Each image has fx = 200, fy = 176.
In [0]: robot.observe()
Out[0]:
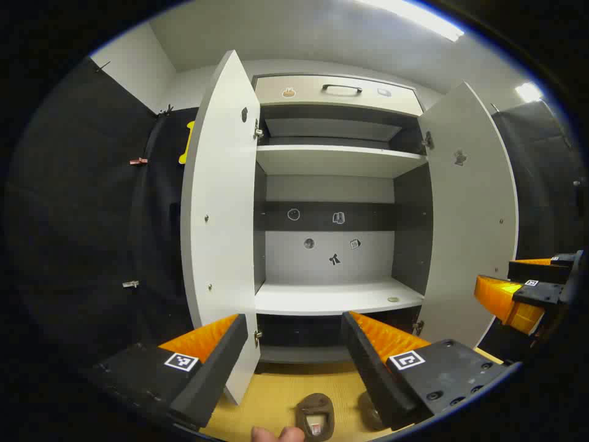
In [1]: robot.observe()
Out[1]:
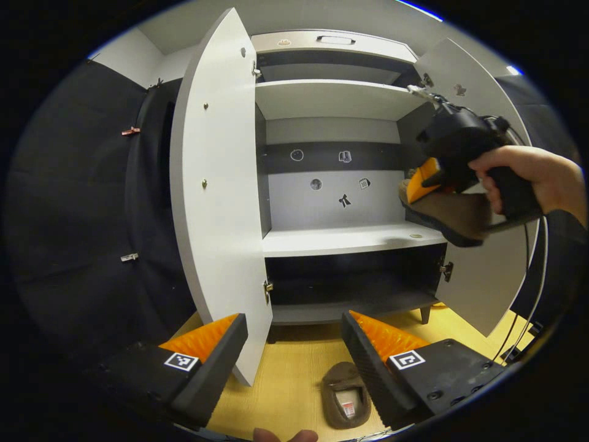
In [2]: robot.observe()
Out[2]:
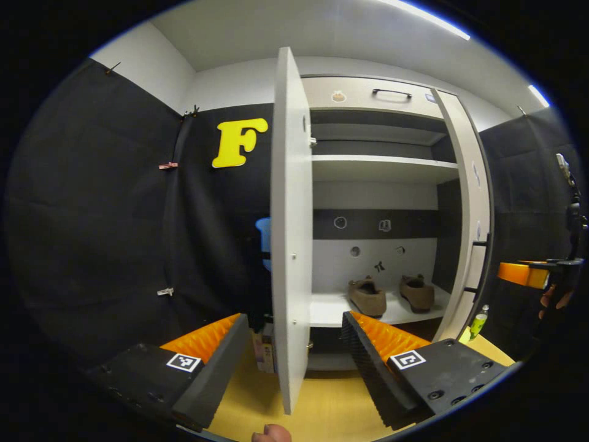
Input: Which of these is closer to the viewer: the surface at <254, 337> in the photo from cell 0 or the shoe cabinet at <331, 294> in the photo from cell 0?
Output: I'd say the surface at <254, 337> in the photo from cell 0.
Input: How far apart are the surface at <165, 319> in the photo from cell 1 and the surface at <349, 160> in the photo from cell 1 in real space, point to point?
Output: approx 128.7 cm
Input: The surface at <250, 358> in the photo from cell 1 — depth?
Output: Roughly 23.5 cm from the viewpoint.
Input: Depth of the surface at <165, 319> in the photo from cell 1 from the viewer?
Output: Approximately 80.8 cm.
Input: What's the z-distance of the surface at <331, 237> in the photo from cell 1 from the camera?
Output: 49.0 cm, roughly.
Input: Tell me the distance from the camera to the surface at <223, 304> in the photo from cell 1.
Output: Depth: 19.2 cm.
